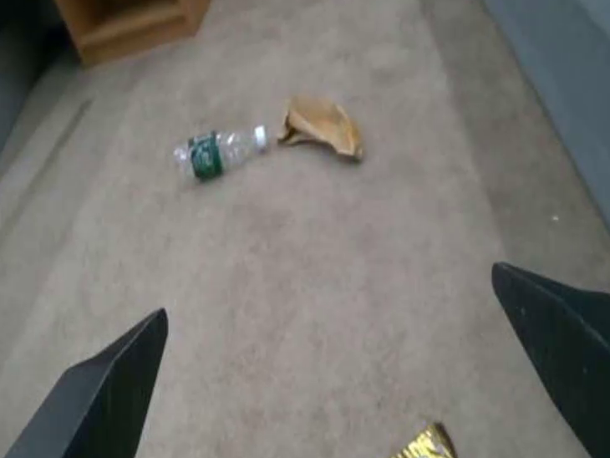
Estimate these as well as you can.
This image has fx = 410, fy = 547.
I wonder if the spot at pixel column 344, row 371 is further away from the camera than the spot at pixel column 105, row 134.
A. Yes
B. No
B. No
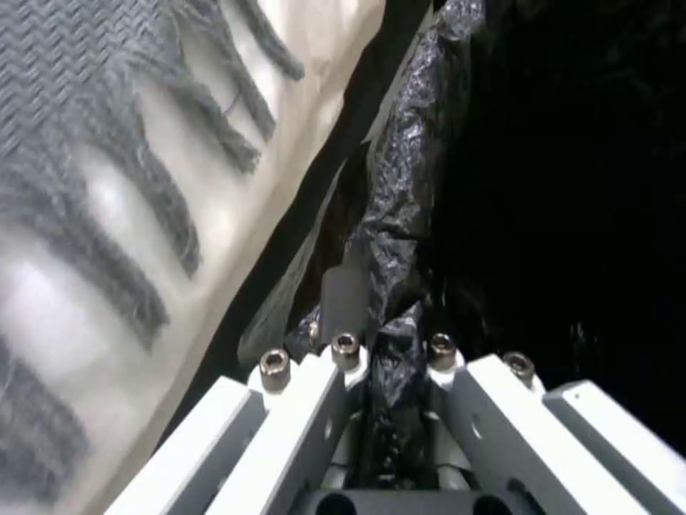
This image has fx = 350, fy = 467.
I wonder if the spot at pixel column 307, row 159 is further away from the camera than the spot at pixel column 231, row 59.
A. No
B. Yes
B. Yes
